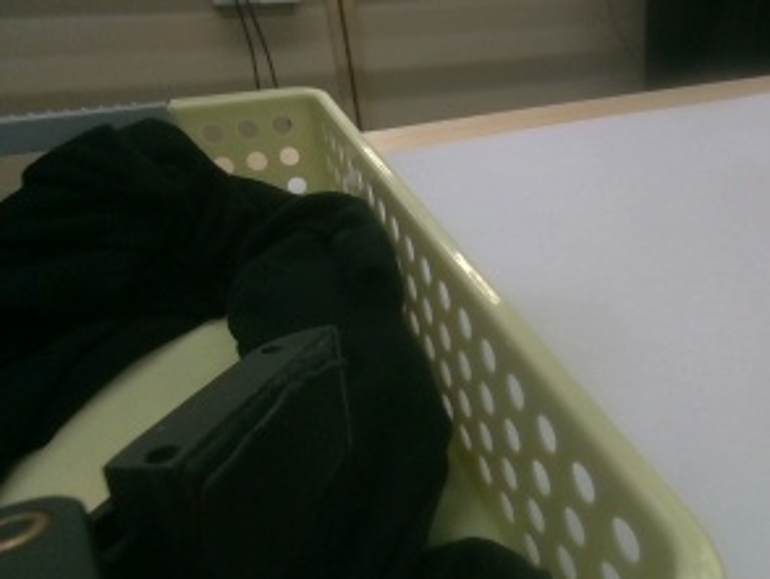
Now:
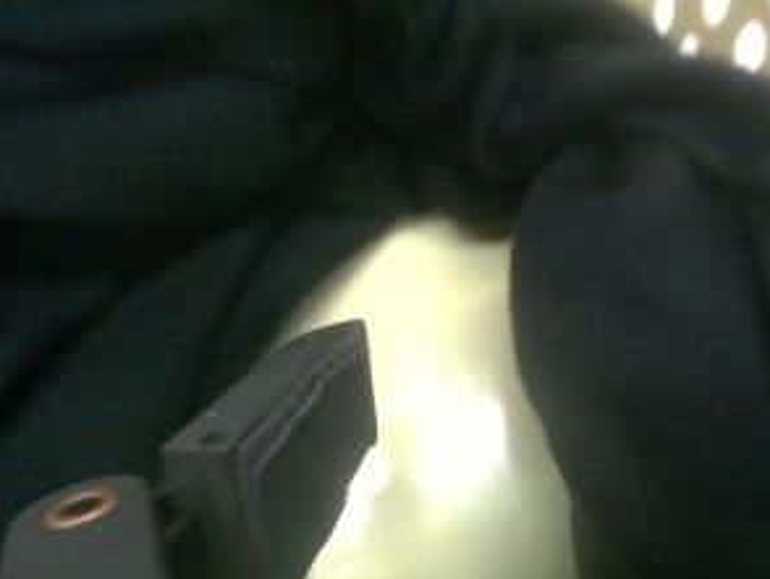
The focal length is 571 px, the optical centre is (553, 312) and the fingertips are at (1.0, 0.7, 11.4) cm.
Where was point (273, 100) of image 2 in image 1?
[129, 257]
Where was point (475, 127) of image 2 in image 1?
[239, 259]
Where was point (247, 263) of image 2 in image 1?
[90, 343]
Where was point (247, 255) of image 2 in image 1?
[96, 337]
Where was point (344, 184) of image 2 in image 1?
[167, 300]
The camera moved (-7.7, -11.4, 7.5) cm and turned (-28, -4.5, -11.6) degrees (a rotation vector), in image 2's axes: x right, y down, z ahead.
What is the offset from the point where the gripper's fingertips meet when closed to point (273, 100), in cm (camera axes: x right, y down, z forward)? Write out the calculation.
Match in image 1: (129, 257)
Lens distortion: small
Without the rotation = (129, 257) rotated by (28, 4.5, 11.6) degrees = (162, -155)
Disparity in y = -155 - 100 = -255 px
Pixels from centre = -155 - 312 = -467 px
Depth = (focal length * move down - pixels from centre * move ahead) / disparity = (571 * (-11.4) - (-467) * 7.5) / (-255) = (-6509.4 - (-3502.5)) / (-255) = -3006.9 / (-255) = 11.8 cm
Right of the camera = (x - centre x) * depth / focal length = (273 - 553) * 11.8 / 571 = -5.8 cm
Down from the camera = (y - centre y) * depth / focal length = (100 - 312) * 11.8 / 571 = -4.4 cm
From the fingertips = (right, down, depth) - fingertips = (-5.8, -4.4, 11.8) - (1.0, 0.7, 11.4) = (-6.8, -5.1, 0.4) cm
Is that point where the fingertips would close? no
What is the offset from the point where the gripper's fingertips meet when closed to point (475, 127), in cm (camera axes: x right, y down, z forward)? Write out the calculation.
Match in image 1: (239, 259)
Lens distortion: small
Without the rotation = (239, 259) rotated by (28, 4.5, 11.6) degrees = (286, -127)
Disparity in y = -127 - 127 = -254 px
Pixels from centre = -127 - 312 = -439 px
Depth = (focal length * move down - pixels from centre * move ahead) / disparity = (571 * (-11.4) - (-439) * 7.5) / (-254) = (-6509.4 - (-3292.5)) / (-254) = -3216.9 / (-254) = 12.7 cm
Right of the camera = (x - centre x) * depth / focal length = (475 - 553) * 12.7 / 571 = -1.7 cm
Down from the camera = (y - centre y) * depth / focal length = (127 - 312) * 12.7 / 571 = -4.1 cm
From the fingertips = (right, down, depth) - fingertips = (-1.7, -4.1, 12.7) - (1.0, 0.7, 11.4) = (-2.7, -4.8, 1.3) cm
Is that point where the fingertips would close? no
